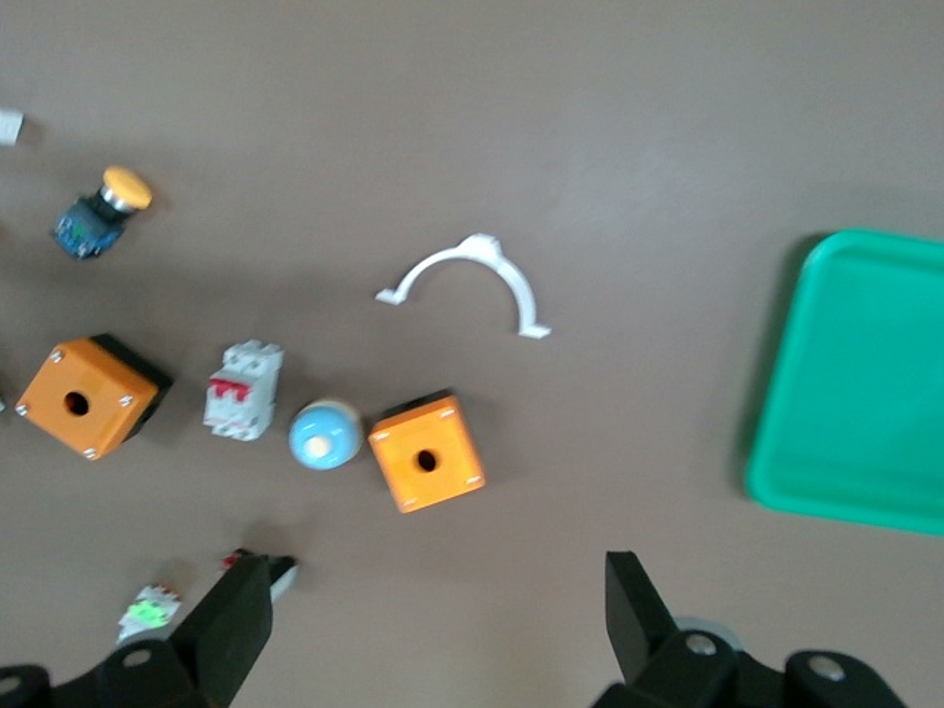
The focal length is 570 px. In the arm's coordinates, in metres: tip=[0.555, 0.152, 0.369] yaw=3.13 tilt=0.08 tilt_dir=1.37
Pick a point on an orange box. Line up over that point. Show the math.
Orange box: pixel (421, 441)
Where the gripper would land: (465, 343)
Gap right in the image ≈ -0.037 m
Gap up in the image ≈ -0.073 m
Image right, in the arm's axes = (cos(yaw), sin(yaw)) = (cos(3.13), sin(3.13)) = (-1.000, 0.012)
Image up, in the arm's axes = (-sin(yaw), cos(yaw)) = (-0.012, -1.000)
Move = gap right × image right + gap up × image up = -0.037 × (-1.000, 0.012) + (-0.073) × (-0.012, -1.000) = (0.038, 0.073) m
Goal = tip + move = (0.555, 0.152) + (0.038, 0.073) = (0.593, 0.225) m
Distance to move = √(0.038² + 0.073²) = 0.082 m
Lined up before the move (within 0.02 m)? 0.082 ≥ 0.02, so no
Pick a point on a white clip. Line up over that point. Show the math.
White clip: pixel (480, 250)
Where the gripper would land: (465, 343)
Gap right in the image ≈ 0.014 m
Gap up in the image ≈ 0.085 m
Image right, in the arm's axes = (cos(yaw), sin(yaw)) = (cos(3.13), sin(3.13)) = (-1.000, 0.012)
Image up, in the arm's axes = (-sin(yaw), cos(yaw)) = (-0.012, -1.000)
Move = gap right × image right + gap up × image up = 0.014 × (-1.000, 0.012) + 0.085 × (-0.012, -1.000) = (-0.015, -0.085) m
Goal = tip + move = (0.555, 0.152) + (-0.015, -0.085) = (0.540, 0.067) m
Distance to move = √((-0.015)² + (-0.085)²) = 0.086 m
Lined up before the move (within 0.02 m)? 0.086 ≥ 0.02, so no
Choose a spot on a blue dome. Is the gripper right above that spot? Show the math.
Blue dome: pixel (326, 435)
Where the gripper would land: (465, 343)
Gap right in the image ≈ -0.124 m
Gap up in the image ≈ -0.075 m
Image right, in the arm's axes = (cos(yaw), sin(yaw)) = (cos(3.13), sin(3.13)) = (-1.000, 0.012)
Image up, in the arm's axes = (-sin(yaw), cos(yaw)) = (-0.012, -1.000)
Move = gap right × image right + gap up × image up = -0.124 × (-1.000, 0.012) + (-0.075) × (-0.012, -1.000) = (0.125, 0.074) m
Goal = tip + move = (0.555, 0.152) + (0.125, 0.074) = (0.680, 0.226) m
Distance to move = √(0.125² + 0.074²) = 0.145 m
Lined up (within 0.02 m)? 0.145 ≥ 0.02, so no
